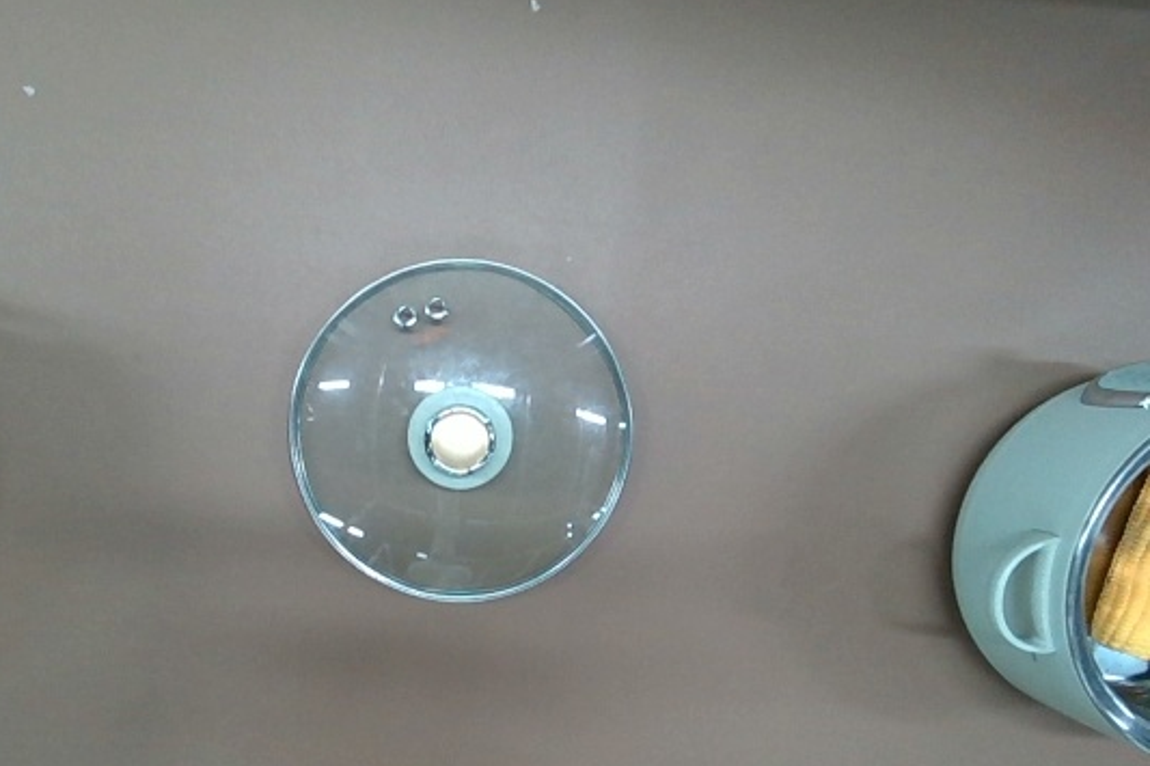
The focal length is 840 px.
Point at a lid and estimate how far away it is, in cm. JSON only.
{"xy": [460, 432], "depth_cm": 57.4}
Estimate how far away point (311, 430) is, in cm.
58.9
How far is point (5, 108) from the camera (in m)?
0.552
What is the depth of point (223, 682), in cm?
61.4
